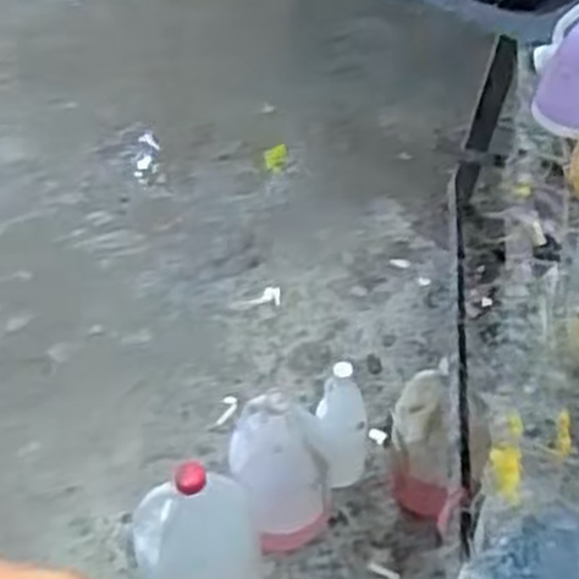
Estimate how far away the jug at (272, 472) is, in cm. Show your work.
Opposite edges: (256, 396), (305, 544)
Actual span ≈ 23.6 cm
Span in pixels = √((305 − 256)² + (544 − 396)²) = 156 px
Focal length ≈ 970 px
Depth = focal length × actual span ÷ span in pixels = 970 × 23.6 ÷ 156 = 146.7 cm
